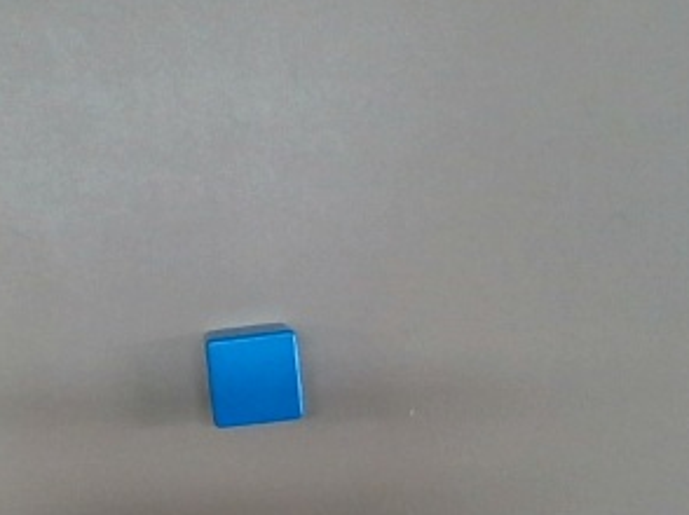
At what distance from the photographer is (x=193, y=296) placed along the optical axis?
0.53 meters

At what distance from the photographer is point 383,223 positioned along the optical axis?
0.55 metres

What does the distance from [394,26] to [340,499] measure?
0.916 feet

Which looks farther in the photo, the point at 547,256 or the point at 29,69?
the point at 547,256

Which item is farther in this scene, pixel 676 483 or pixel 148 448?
pixel 676 483

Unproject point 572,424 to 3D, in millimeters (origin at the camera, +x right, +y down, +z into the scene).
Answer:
(138, 103, 570)

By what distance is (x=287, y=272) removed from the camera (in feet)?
1.77

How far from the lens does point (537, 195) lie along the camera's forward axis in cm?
56.2

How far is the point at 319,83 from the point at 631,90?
181 mm

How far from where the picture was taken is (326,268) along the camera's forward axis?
543 mm

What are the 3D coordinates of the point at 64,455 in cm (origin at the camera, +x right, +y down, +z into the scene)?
(-16.8, 11.8, 52.1)

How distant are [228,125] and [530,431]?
25.8 cm

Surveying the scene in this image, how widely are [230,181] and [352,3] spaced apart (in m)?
0.12

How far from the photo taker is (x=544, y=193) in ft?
1.84

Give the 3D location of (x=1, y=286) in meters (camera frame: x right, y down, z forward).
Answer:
(-0.201, 0.016, 0.512)

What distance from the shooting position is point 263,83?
534 mm

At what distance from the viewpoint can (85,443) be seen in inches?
20.57

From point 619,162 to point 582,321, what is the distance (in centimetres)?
9.5

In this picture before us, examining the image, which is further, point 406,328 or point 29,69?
point 406,328

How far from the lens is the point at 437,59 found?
55.0 cm

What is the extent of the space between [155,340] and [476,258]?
196 millimetres
